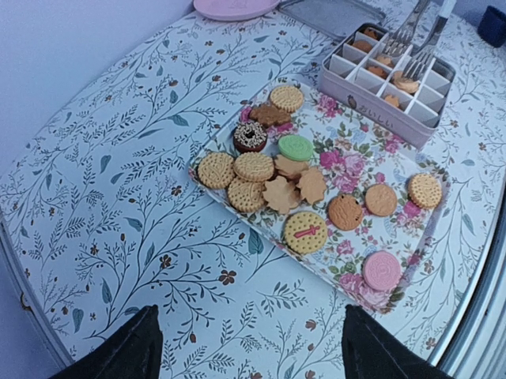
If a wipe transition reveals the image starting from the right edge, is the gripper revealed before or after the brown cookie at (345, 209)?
after
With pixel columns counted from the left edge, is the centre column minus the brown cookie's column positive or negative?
negative
